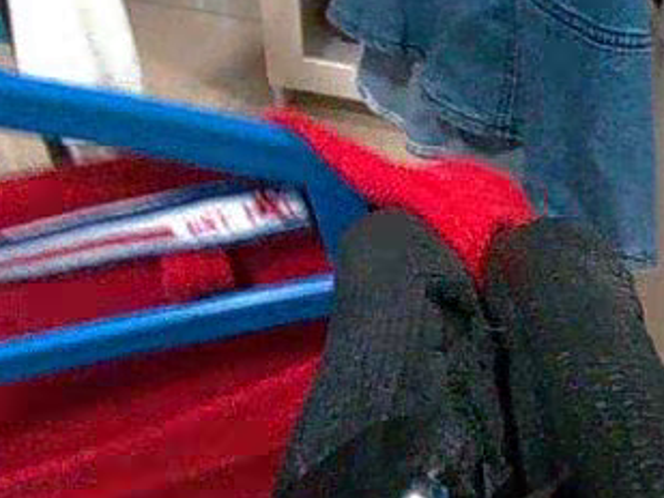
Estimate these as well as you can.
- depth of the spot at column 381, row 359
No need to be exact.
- It's about 67 millimetres away.
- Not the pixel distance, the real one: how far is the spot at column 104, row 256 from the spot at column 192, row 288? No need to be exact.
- Close to 16 millimetres.
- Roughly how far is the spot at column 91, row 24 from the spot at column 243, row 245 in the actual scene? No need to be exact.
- 424 millimetres or so.
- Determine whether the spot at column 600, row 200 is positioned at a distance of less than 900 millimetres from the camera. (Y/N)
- Y
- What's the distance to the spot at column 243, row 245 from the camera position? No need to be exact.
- That's 143 millimetres.
